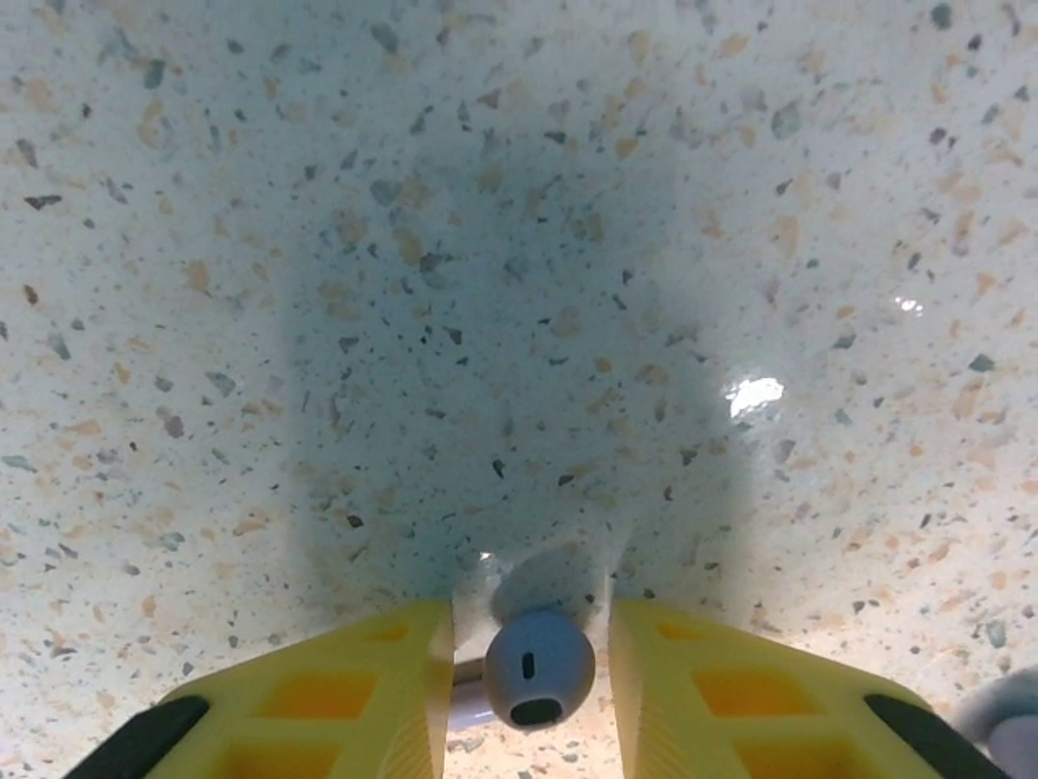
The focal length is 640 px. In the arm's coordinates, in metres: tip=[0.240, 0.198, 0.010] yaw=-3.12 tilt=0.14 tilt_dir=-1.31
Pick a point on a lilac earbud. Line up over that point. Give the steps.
Lilac earbud: pixel (539, 666)
Where the gripper would land: (530, 631)
Error right in the image ≈ 0.001 m
Error up in the image ≈ 0.002 m
Image right, in the arm's axes = (cos(yaw), sin(yaw)) = (cos(-3.12), sin(-3.12)) = (-1.000, -0.022)
Image up, in the arm's axes = (-sin(yaw), cos(yaw)) = (0.022, -1.000)
Move = error right · image right + error up · image up = 0.001 · (-1.000, -0.022) + 0.002 · (0.022, -1.000) = (-0.001, -0.002) m
Target = tip + move = (0.240, 0.198) + (-0.001, -0.002) = (0.239, 0.196) m
Distance to move = √((-0.001)² + (-0.002)²) = 0.002 m
Lined up already (within 0.02 m)? 0.002 < 0.02, so yes
